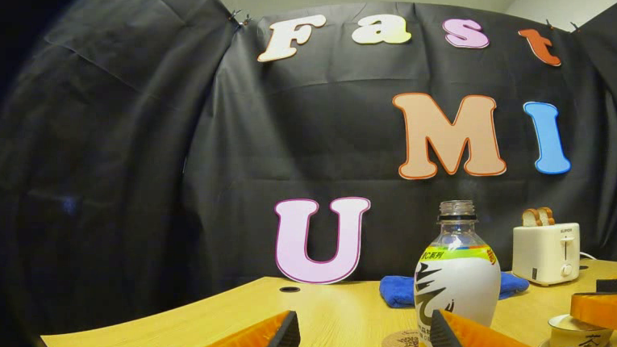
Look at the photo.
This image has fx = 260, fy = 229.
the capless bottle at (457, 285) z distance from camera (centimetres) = 13
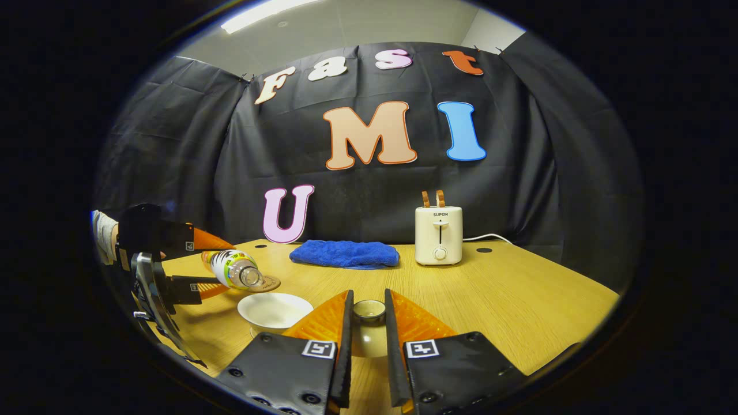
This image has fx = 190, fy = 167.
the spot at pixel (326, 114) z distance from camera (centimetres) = 78
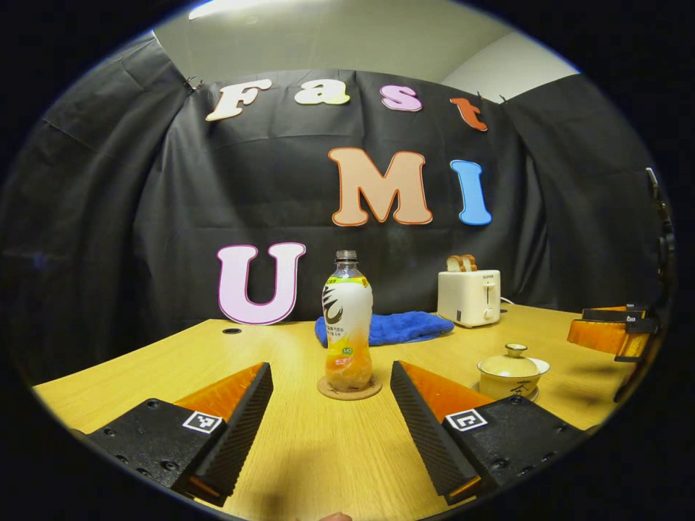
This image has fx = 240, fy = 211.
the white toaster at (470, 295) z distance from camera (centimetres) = 50
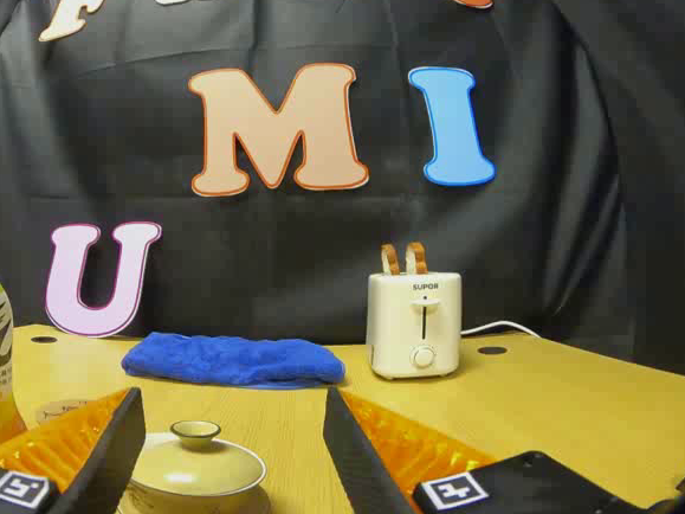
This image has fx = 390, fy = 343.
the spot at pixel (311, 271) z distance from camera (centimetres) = 83
